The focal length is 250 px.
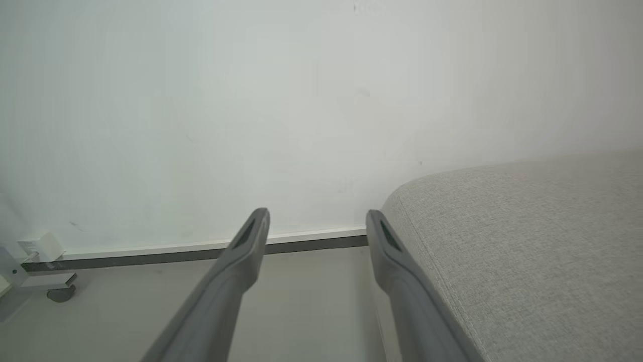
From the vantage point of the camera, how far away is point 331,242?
0.736m

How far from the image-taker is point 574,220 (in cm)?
22.0

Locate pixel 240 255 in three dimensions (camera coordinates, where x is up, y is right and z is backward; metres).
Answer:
(-0.018, -0.026, -0.080)

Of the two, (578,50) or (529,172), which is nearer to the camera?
(529,172)

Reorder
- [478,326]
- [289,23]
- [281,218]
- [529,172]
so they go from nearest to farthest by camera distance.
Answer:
1. [478,326]
2. [529,172]
3. [289,23]
4. [281,218]

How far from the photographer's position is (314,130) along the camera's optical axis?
1.883 ft

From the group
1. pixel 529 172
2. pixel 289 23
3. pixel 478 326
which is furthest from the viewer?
pixel 289 23

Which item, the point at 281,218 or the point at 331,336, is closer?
the point at 331,336

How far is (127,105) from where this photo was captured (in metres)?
0.548

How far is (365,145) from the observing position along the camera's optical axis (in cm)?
59.0

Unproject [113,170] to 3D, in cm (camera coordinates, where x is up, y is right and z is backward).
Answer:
(7.8, -54.2, -63.0)

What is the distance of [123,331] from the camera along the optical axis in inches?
23.08

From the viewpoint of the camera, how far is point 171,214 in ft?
2.287

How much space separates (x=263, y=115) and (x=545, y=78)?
63.0 centimetres

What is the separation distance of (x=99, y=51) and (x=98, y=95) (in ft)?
0.316

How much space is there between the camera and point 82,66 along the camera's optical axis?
19.89 inches

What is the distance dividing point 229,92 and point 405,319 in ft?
1.914

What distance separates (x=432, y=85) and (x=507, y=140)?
0.242m

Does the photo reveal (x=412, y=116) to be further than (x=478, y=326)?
Yes

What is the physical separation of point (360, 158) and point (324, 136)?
10.5 centimetres

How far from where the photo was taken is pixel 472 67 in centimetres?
50.1

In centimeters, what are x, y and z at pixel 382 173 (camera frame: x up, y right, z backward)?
(6.7, 15.9, -62.7)

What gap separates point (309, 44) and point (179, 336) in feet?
1.809
